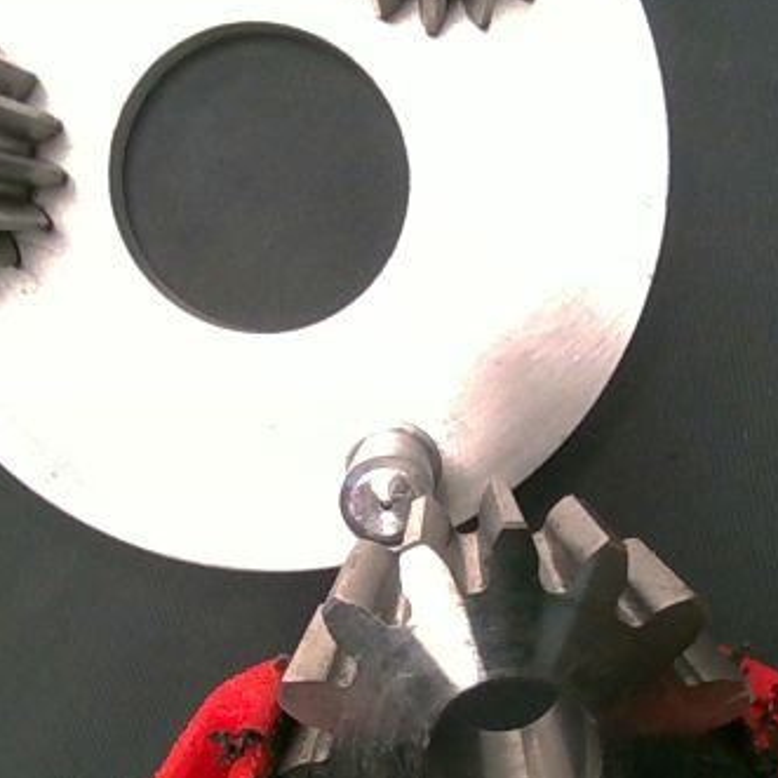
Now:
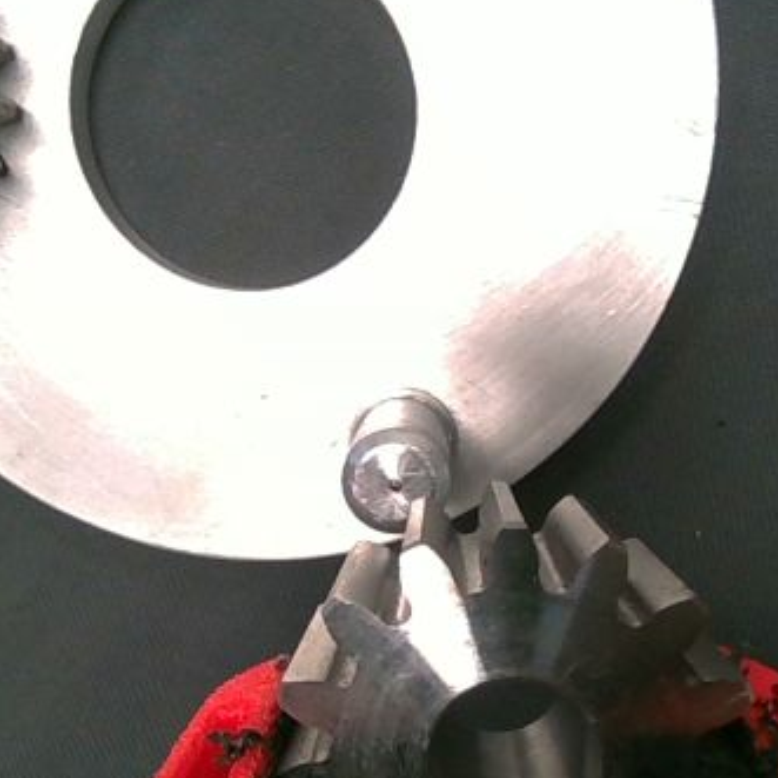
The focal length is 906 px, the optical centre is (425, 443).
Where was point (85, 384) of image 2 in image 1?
[113, 413]
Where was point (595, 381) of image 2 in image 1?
[563, 418]
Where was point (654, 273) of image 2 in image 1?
[614, 325]
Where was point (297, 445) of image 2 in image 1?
[299, 469]
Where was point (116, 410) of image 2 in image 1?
[140, 436]
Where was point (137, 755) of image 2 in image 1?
[147, 749]
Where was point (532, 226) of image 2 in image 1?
[507, 283]
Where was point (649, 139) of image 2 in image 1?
[609, 210]
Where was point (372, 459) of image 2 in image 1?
[366, 482]
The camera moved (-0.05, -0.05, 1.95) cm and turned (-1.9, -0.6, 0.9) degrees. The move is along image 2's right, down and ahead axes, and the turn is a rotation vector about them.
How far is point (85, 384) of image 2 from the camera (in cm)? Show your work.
Match in image 1: (113, 413)
Lens distortion: small
Without the rotation = (113, 413) rotated by (1.9, 0.6, -0.9) degrees = (122, 388)
Disparity in x = 122 - 85 = 37 px
Pixels from centre = 122 - 425 = -303 px
Depth = (focal length * move right - pixels from centre * move ahead) / disparity = (906 * (-0.05) - (-303) * 1.95) / 37 = (-45.3 - (-590.85)) / 37 = 545.55 / 37 = 14.7 cm
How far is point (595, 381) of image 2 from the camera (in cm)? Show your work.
Match in image 1: (563, 418)
Lens distortion: small
Without the rotation = (563, 418) rotated by (1.9, 0.6, -0.9) degrees = (572, 386)
Disparity in x = 572 - 595 = -23 px
Pixels from centre = 572 - 425 = 147 px
Depth = (focal length * move right - pixels from centre * move ahead) / disparity = (906 * (-0.05) - 147 * 1.95) / (-23) = (-45.3 - 286.65) / (-23) = -331.95 / (-23) = 14.4 cm
